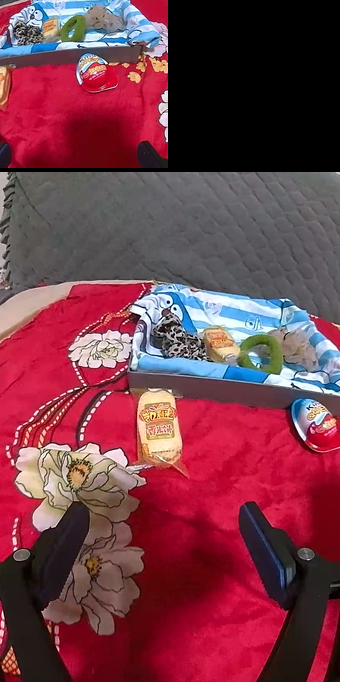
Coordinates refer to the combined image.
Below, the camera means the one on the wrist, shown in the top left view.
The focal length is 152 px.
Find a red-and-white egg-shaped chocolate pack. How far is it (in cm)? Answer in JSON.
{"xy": [94, 73], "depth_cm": 21.2}
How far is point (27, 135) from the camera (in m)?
0.21
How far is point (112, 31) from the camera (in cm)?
28.2
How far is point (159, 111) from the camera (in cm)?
19.0
